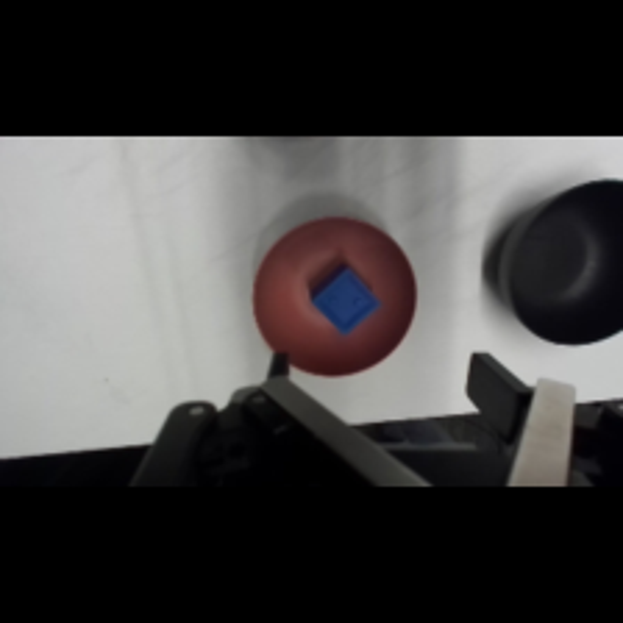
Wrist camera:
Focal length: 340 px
Input: how far away is the spot at column 324, row 282 from the camera in this shot
Report lengths in cm.
Output: 39.1
Input: Is it more than 20 centimetres from the camera to the spot at column 540, row 207? Write 1 for yes and 0 for no.
Output: 1
Input: Say the depth of the spot at column 193, row 326. Report lengths in cm.
Output: 42.2
Input: How long would a straight line from the spot at column 9, row 243 to the spot at column 540, row 207 be, in cm?
Output: 58.3
